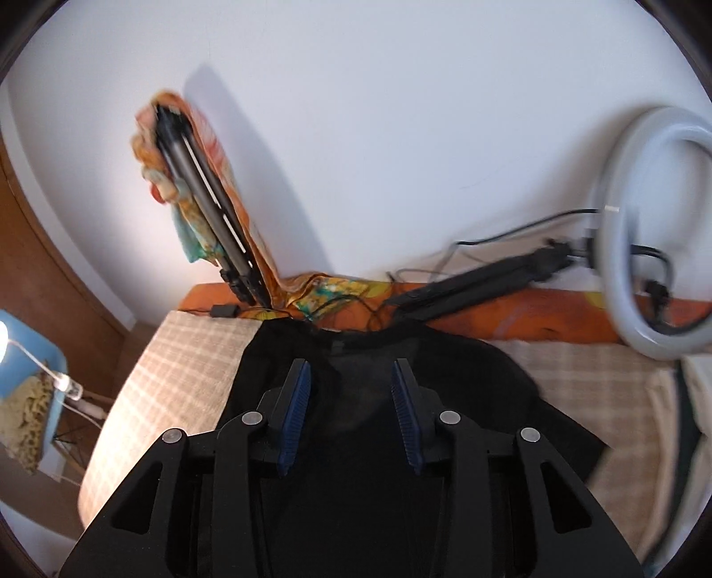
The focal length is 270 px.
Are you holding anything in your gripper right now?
No, my gripper's fingers are open with nothing held between them.
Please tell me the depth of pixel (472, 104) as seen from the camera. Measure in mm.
That's 152 millimetres.
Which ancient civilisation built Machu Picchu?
Machu Picchu was built by the Inca.
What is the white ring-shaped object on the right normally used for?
It is normally used to give even lighting for photos or videos.
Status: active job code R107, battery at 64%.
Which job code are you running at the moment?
The active job code is R107.
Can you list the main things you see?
Ring light, folded tripods, black garment, colourful cloth, plaid cover, lit lamp
